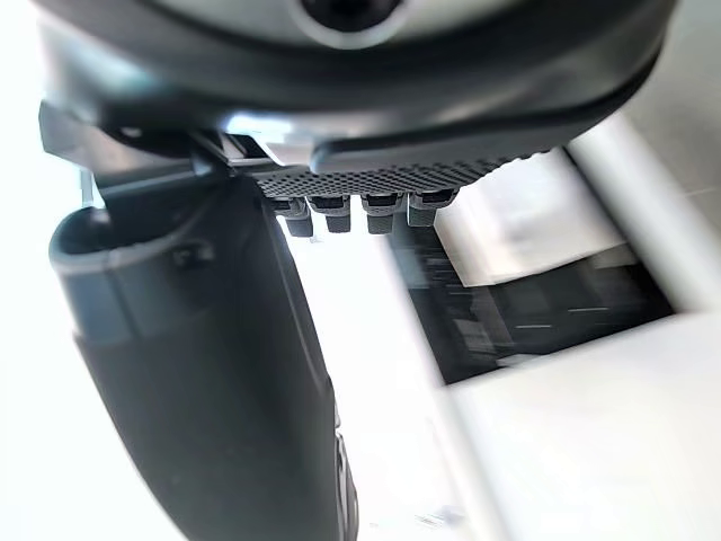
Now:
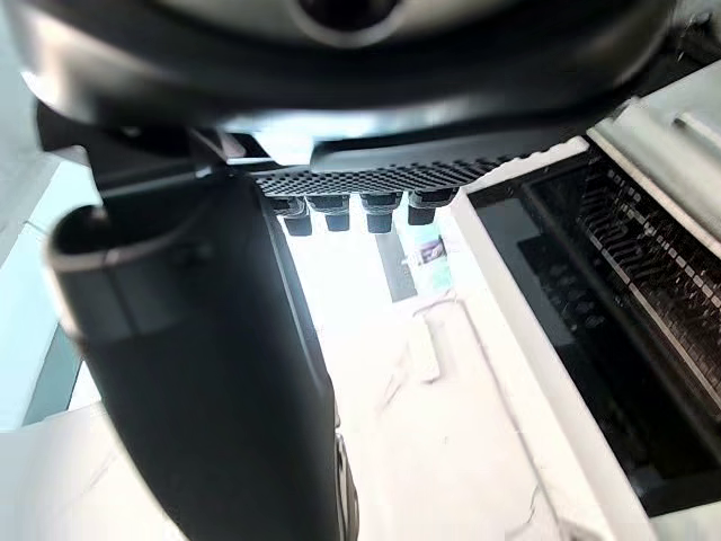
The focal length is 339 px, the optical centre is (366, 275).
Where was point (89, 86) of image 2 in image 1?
on the gripper
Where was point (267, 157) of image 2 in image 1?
on the gripper
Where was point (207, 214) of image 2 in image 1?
on the gripper
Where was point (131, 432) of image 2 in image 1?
on the gripper
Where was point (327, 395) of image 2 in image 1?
on the gripper
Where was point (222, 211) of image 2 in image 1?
on the gripper
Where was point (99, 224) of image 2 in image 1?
on the gripper
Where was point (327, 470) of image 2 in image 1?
on the gripper
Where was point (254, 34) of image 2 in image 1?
on the gripper
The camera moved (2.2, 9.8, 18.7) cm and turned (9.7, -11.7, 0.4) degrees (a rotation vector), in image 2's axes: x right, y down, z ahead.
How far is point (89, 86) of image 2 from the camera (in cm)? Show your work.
In image 1: it moves with the camera, so can't triangulate
Depth by eye ≈ 4.2 cm
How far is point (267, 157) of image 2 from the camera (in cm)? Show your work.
In image 1: it moves with the camera, so can't triangulate
Depth by eye ≈ 6.6 cm
